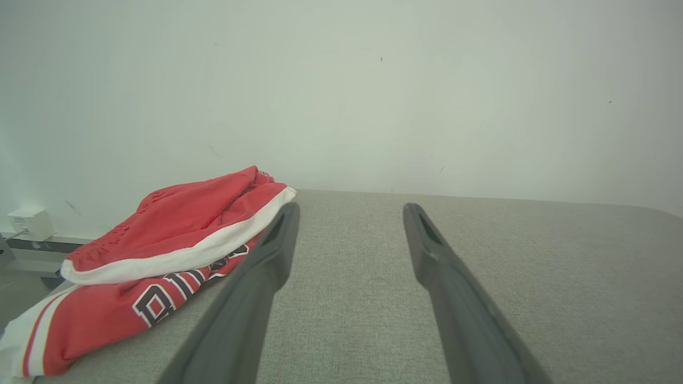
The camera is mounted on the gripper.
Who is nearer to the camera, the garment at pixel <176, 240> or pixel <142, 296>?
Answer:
pixel <142, 296>
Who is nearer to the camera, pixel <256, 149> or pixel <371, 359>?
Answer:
pixel <371, 359>
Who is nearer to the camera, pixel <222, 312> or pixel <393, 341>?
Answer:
pixel <222, 312>
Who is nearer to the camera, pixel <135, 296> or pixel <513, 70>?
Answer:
pixel <135, 296>
